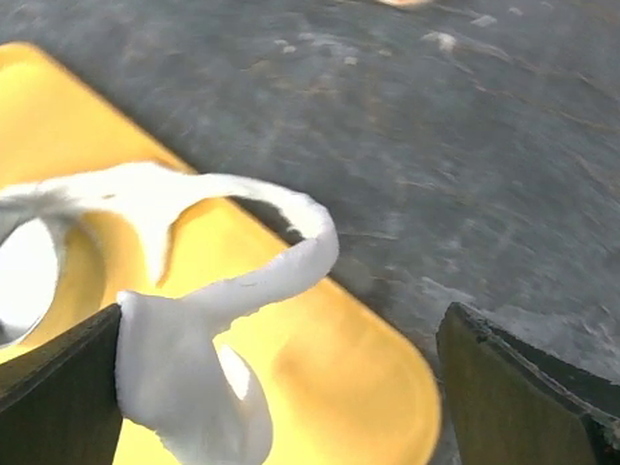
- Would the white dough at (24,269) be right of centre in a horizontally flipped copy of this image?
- Yes.
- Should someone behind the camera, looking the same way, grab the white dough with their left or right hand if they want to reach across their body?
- Right.
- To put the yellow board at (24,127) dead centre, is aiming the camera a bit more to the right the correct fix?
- No.
